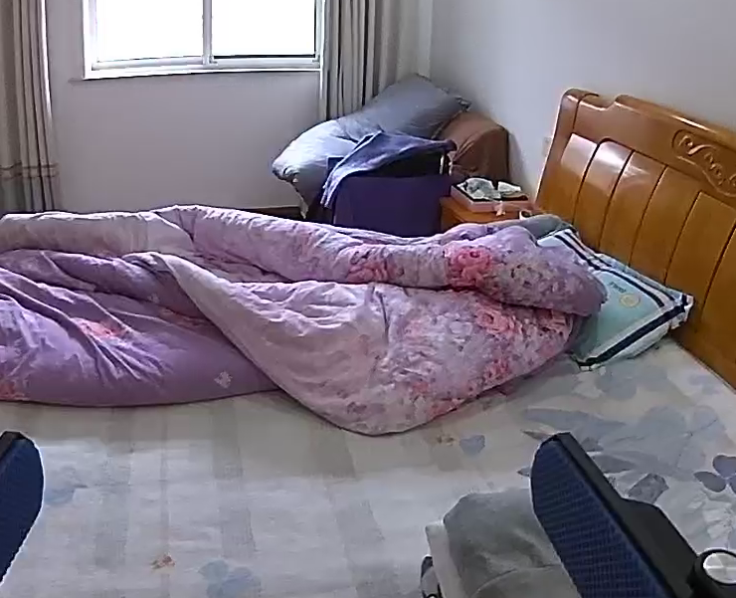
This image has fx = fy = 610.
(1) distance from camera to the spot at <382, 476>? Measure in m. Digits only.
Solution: 1.177
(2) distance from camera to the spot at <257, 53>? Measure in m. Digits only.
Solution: 3.431
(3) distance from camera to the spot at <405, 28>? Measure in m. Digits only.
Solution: 3.449
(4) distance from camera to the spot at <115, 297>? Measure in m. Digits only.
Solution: 1.502
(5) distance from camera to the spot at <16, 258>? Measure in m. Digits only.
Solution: 1.577
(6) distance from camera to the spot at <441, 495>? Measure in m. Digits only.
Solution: 1.138
